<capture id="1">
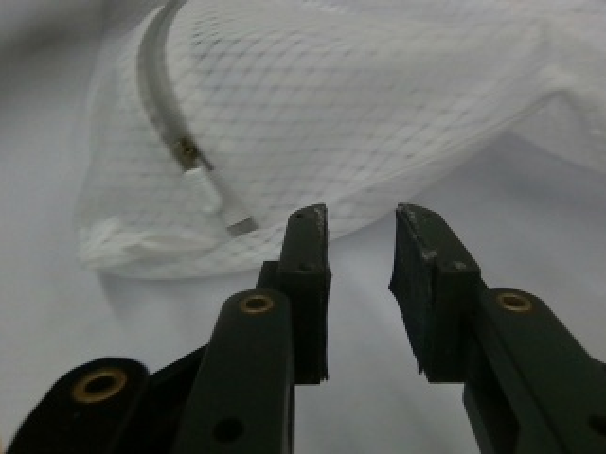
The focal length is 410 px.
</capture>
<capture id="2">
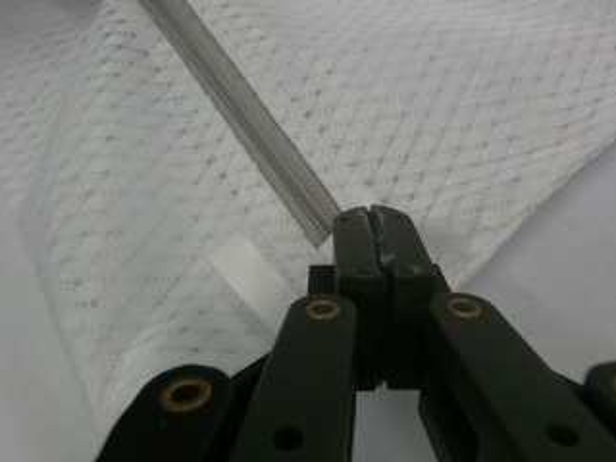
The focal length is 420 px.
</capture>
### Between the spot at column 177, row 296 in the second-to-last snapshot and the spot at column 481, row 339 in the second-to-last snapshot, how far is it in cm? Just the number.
14.6

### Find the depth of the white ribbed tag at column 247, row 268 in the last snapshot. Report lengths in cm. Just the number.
9.5

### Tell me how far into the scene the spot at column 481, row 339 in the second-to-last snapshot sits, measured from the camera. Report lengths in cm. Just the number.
6.5

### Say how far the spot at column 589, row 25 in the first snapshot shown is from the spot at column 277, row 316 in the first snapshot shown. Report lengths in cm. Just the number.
21.3

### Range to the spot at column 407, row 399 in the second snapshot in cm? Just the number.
9.9

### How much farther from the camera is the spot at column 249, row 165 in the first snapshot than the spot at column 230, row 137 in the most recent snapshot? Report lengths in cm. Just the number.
3.7

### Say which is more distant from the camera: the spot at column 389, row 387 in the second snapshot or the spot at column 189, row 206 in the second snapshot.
spot at column 189, row 206 in the second snapshot

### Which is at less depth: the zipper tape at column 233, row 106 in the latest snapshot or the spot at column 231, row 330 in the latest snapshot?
spot at column 231, row 330 in the latest snapshot

